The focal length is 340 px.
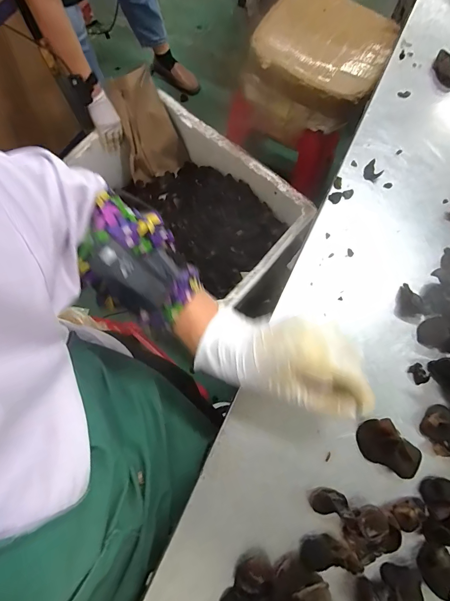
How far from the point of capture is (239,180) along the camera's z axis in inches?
41.86

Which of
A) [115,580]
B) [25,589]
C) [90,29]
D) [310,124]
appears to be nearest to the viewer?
[25,589]

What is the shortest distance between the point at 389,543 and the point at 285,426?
137mm

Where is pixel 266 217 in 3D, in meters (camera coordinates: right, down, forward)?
(0.135, -0.274, 1.071)

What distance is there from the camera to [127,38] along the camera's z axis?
1.474 meters

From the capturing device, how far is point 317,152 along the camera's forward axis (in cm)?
90.7

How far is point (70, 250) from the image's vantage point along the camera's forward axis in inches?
11.42

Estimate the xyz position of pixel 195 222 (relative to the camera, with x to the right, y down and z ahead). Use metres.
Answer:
(-0.089, -0.247, 1.045)

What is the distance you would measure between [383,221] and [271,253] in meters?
0.493

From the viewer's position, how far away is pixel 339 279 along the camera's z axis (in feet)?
1.316

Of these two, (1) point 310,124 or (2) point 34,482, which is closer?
(2) point 34,482

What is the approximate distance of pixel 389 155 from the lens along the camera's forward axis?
44.1 cm

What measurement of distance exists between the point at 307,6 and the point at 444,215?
0.718m

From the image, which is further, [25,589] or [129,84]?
[129,84]

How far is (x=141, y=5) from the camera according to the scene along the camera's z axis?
1163 mm

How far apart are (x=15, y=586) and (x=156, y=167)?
46.39 inches

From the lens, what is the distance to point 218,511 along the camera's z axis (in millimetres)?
340

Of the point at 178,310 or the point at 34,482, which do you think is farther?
the point at 178,310

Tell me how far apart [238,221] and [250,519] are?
2.732ft

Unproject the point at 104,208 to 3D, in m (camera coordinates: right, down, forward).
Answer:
(-0.111, -0.086, 0.313)

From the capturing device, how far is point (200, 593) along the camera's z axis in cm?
33.1

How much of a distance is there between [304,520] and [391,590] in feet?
0.297

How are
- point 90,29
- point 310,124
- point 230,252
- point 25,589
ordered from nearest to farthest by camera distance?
point 25,589 < point 310,124 < point 230,252 < point 90,29
